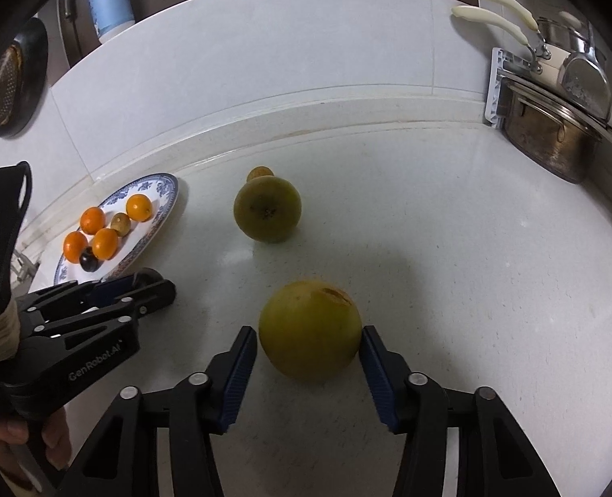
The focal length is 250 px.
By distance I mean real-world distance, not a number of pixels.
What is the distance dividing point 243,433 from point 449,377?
0.113 meters

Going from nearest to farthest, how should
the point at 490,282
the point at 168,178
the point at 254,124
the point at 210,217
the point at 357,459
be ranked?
1. the point at 357,459
2. the point at 490,282
3. the point at 210,217
4. the point at 168,178
5. the point at 254,124

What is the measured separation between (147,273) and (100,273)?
108 mm

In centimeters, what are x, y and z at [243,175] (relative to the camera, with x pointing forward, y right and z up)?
(26.5, -7.1, 8.3)

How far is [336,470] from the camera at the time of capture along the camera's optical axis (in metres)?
0.080

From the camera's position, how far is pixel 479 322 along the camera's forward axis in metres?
0.118

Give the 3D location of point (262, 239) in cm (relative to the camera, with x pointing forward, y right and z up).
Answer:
(17.1, -3.0, 0.7)

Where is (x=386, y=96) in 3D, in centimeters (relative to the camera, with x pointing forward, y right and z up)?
(30.4, 11.8, 22.9)

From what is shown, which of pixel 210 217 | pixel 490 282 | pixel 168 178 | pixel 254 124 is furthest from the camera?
pixel 254 124

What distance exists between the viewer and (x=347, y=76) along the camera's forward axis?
0.285m

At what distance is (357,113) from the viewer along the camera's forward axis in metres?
0.315

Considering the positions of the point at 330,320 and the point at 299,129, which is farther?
the point at 299,129

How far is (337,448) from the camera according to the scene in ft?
0.290

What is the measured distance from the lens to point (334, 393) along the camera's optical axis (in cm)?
10.8

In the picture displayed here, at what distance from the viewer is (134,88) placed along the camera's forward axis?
0.221 m

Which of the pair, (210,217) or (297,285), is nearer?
(297,285)

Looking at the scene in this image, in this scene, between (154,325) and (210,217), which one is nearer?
(154,325)

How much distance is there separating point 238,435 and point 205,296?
0.096 metres

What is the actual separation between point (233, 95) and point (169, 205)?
0.575 ft

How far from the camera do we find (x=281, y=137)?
0.321 meters

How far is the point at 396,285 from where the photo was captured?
14.6 cm

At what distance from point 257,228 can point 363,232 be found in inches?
3.03

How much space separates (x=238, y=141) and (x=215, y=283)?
0.752 ft
